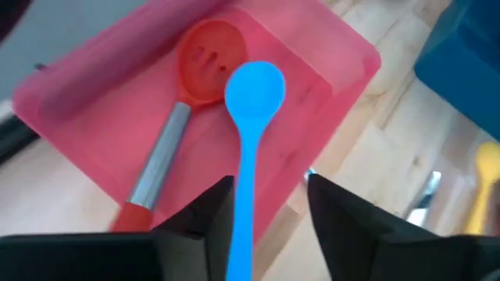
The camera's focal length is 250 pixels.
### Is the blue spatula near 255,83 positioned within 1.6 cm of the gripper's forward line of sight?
no

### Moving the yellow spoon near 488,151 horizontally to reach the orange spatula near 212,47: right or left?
left

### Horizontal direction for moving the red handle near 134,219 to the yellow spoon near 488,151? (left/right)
right

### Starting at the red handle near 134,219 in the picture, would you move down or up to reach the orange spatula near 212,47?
up

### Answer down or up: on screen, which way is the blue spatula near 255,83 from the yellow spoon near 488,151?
up

